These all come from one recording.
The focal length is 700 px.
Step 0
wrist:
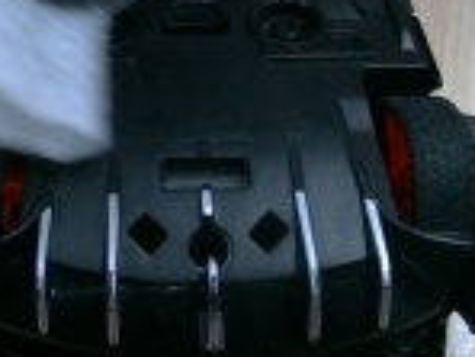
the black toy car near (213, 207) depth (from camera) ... 8 cm.
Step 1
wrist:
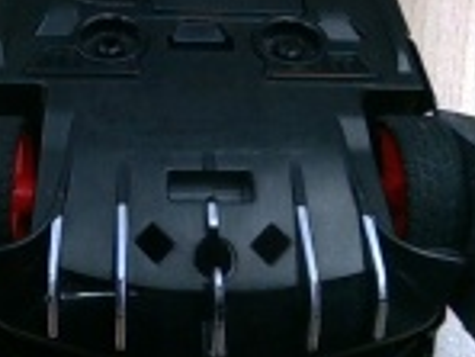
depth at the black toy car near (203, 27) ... 10 cm.
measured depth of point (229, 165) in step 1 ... 8 cm.
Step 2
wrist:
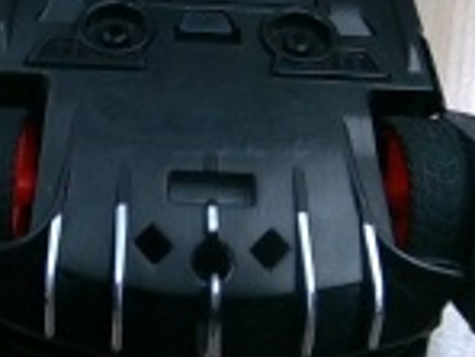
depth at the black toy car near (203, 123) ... 8 cm.
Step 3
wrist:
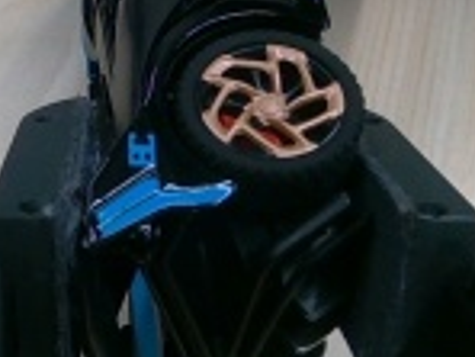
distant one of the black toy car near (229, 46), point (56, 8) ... Point (56, 8).
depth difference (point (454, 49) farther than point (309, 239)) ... 10 cm.
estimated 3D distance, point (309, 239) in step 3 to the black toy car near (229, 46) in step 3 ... 2 cm.
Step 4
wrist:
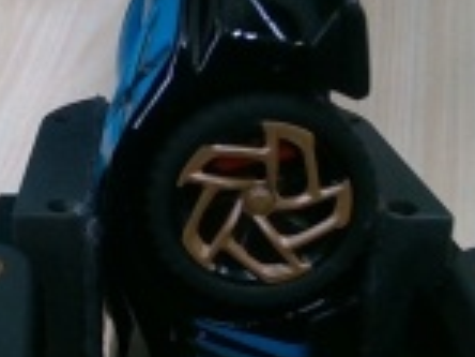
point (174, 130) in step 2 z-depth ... 8 cm.
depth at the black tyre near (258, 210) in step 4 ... 8 cm.
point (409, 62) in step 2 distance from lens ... 9 cm.
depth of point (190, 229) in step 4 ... 8 cm.
